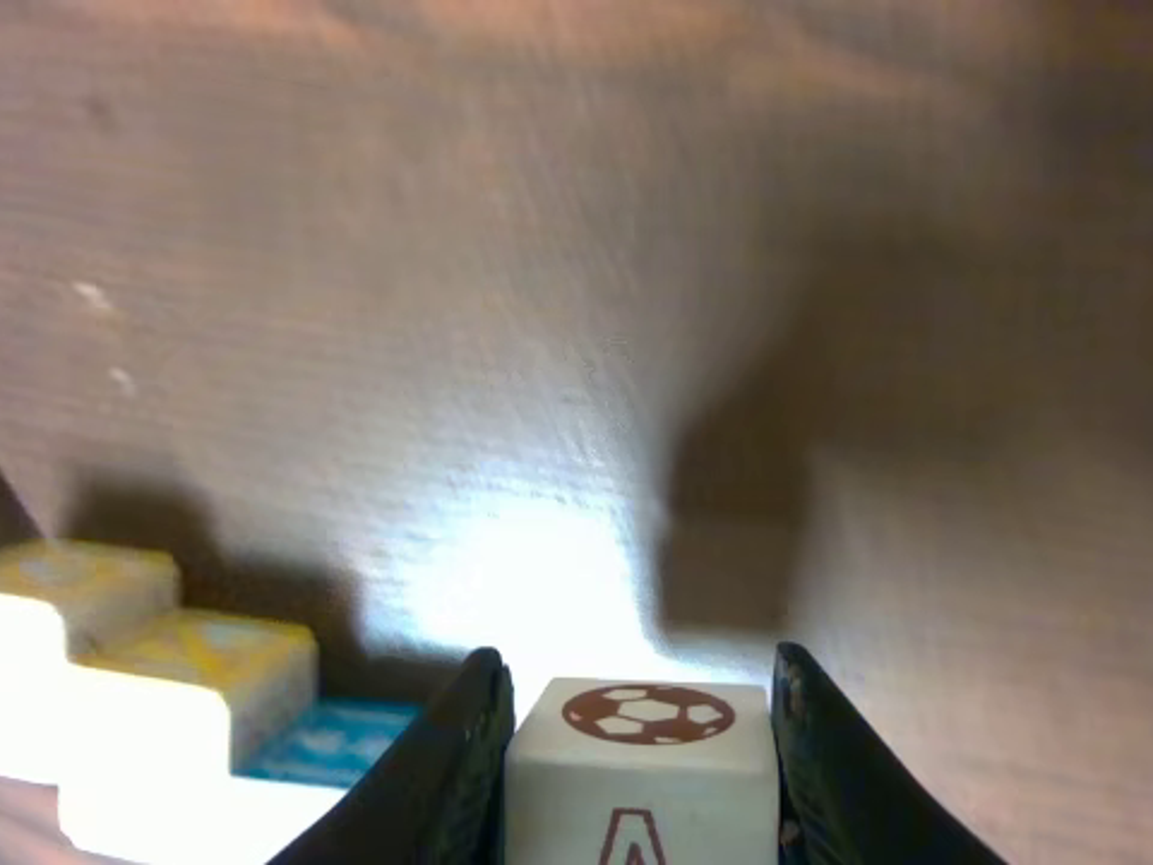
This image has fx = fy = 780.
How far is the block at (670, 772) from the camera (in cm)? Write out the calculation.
Actual size ≈ 2.7 cm
Opposite edges: (505, 772), (774, 772)
Size in the image = 774 - 505 = 269 px
Distance from the camera = focal length × actual size / size in the image = 780 × 2.7 / 269 = 7.8 cm
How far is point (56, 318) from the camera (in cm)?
15.5
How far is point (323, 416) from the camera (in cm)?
14.8
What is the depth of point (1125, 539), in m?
0.127
